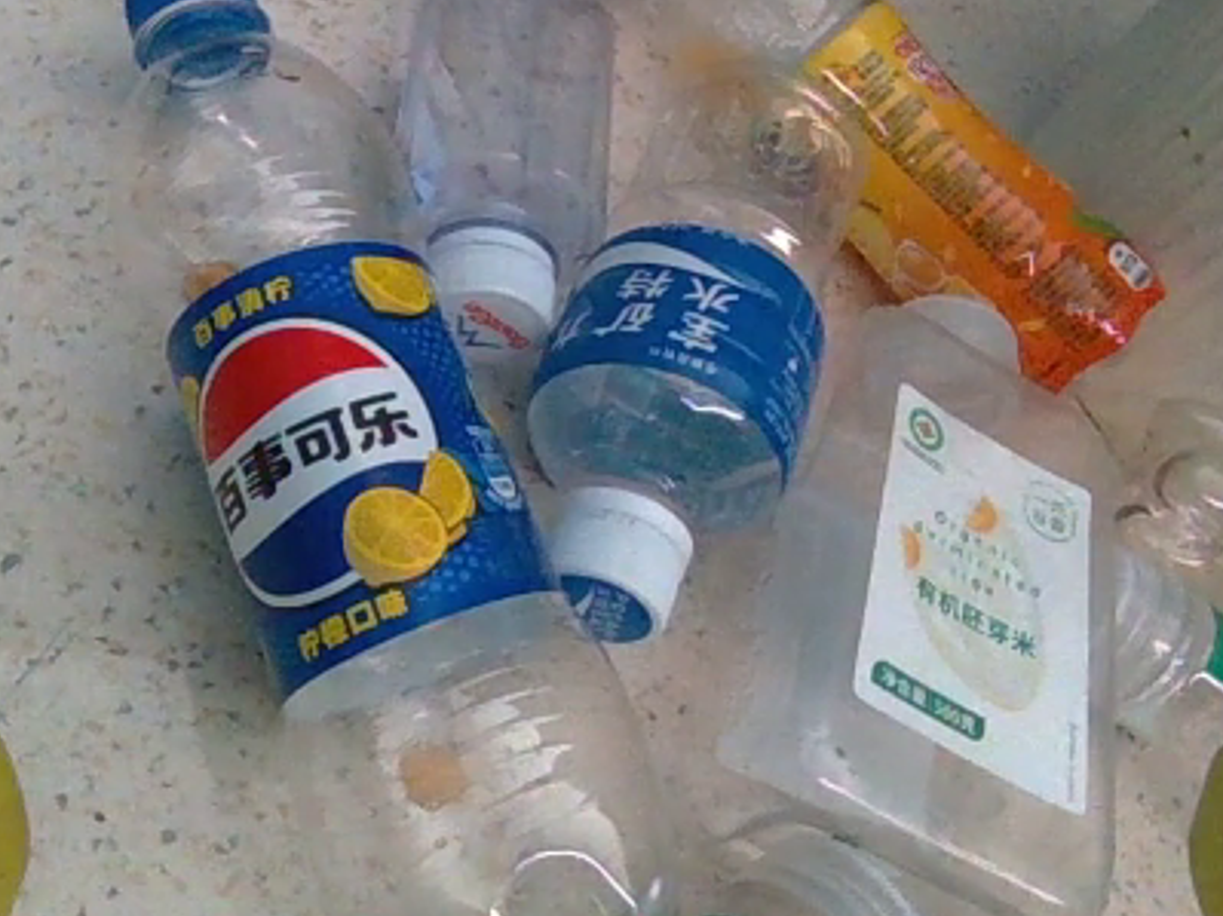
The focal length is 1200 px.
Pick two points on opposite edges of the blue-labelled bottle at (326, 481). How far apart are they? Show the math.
Actual size: about 5.3 cm
Edge pixels: (216, 511), (494, 436)
Size in pixels = sqrt((494 - 216)^2 + (511 - 436)^2) = 288 px
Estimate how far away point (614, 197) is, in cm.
35.4
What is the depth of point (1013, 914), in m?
0.24
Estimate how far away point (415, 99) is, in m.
0.30
